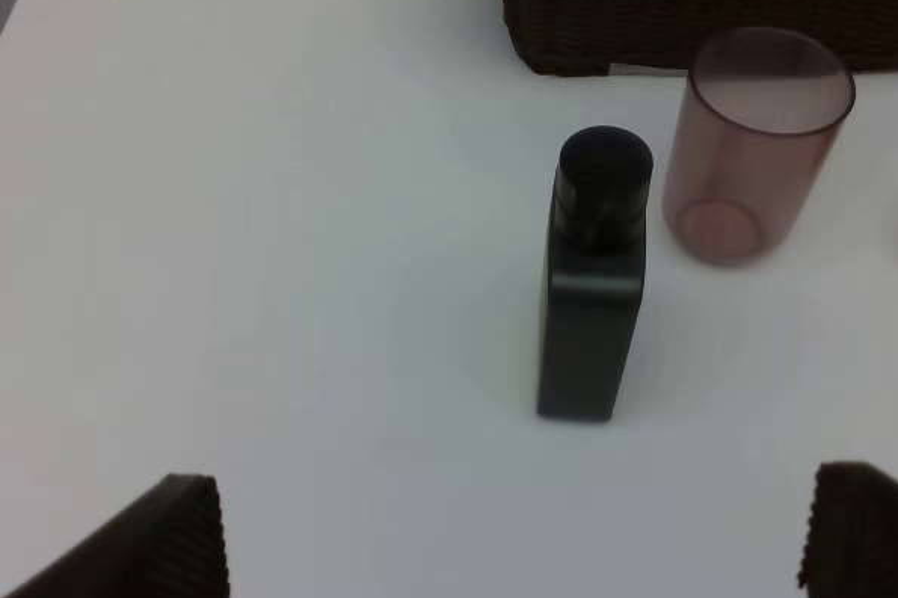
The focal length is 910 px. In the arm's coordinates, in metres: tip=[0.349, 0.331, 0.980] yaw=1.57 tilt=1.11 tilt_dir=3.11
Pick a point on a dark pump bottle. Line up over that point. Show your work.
Dark pump bottle: at (598, 207)
Going straight down, the gripper lands: below the image
Offset right in the image ≈ 0.039 m
Offset up in the image ≈ 0.151 m
Image right, in the arm's axes = (cos(yaw), sin(yaw)) = (cos(1.57), sin(1.57)) = (0.001, 1.000)
Image up, in the arm's axes = (-sin(yaw), cos(yaw)) = (-1.000, 0.001)
Move = offset right × image right + offset up × image up = 0.039 × (0.001, 1.000) + 0.151 × (-1.000, 0.001) = (-0.151, 0.039) m
New position = tip + move = (0.349, 0.331) + (-0.151, 0.039) = (0.198, 0.370) m
Length of the move = √((-0.151)² + 0.039²) = 0.156 m
Lined up already (within 0.02 m)? 0.156 ≥ 0.02, so no
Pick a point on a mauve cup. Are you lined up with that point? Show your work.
Mauve cup: at (770, 98)
Going straight down, the gripper lands: below the image
Offset right in the image ≈ 0.129 m
Offset up in the image ≈ 0.258 m
Image right, in the arm's axes = (cos(yaw), sin(yaw)) = (cos(1.57), sin(1.57)) = (0.001, 1.000)
Image up, in the arm's axes = (-sin(yaw), cos(yaw)) = (-1.000, 0.001)
Move = offset right × image right + offset up × image up = 0.129 × (0.001, 1.000) + 0.258 × (-1.000, 0.001) = (-0.258, 0.129) m
New position = tip + move = (0.349, 0.331) + (-0.258, 0.129) = (0.091, 0.460) m
Length of the move = √((-0.258)² + 0.129²) = 0.288 m
Lined up (within 0.02 m)? 0.288 ≥ 0.02, so no
